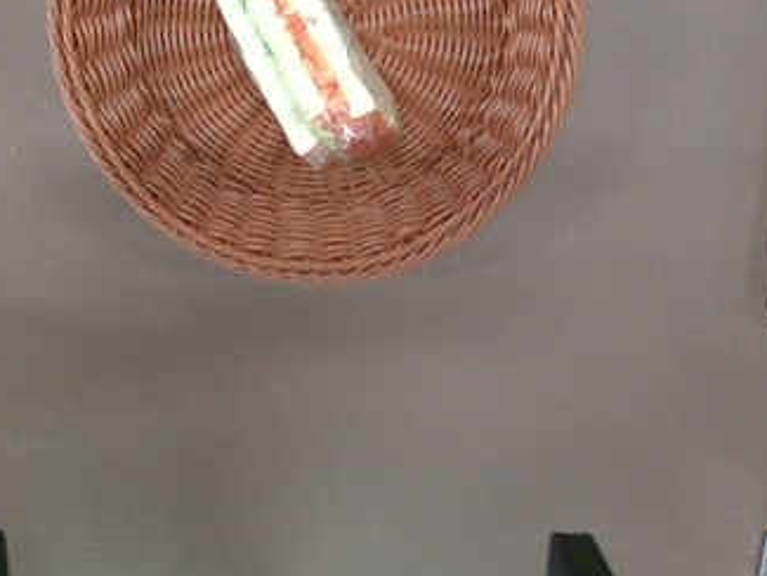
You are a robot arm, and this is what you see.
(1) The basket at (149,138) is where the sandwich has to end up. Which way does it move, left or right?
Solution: Left.
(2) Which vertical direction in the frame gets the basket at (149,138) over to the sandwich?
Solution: Up.
